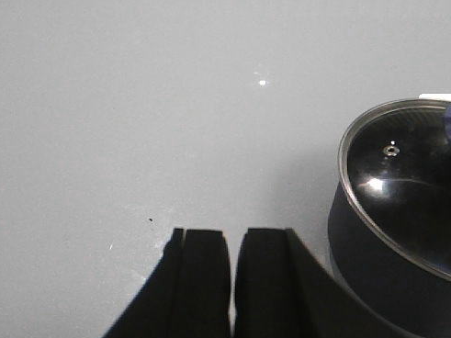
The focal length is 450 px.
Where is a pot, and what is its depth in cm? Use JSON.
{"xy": [427, 216], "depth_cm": 30.1}
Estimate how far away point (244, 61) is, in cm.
56.8
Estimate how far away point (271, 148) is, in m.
0.457
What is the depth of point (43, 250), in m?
0.369
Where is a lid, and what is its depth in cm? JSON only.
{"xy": [434, 179], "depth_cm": 31.3}
